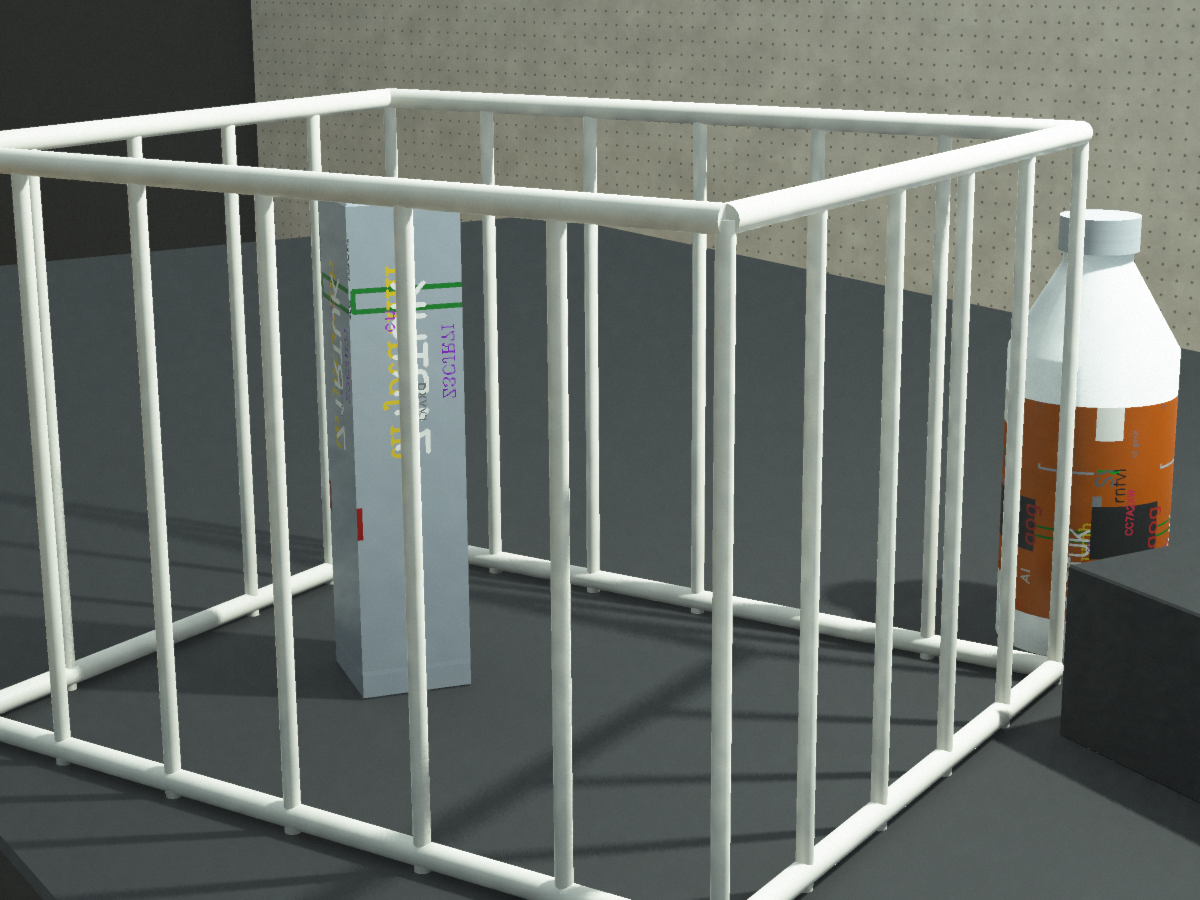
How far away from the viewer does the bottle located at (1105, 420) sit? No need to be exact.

757 millimetres

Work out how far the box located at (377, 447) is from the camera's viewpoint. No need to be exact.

725 millimetres

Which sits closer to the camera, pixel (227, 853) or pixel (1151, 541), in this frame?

pixel (227, 853)

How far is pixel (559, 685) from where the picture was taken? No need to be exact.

565 millimetres

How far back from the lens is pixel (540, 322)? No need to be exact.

1449 millimetres

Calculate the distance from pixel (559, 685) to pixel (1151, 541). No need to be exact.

305 millimetres

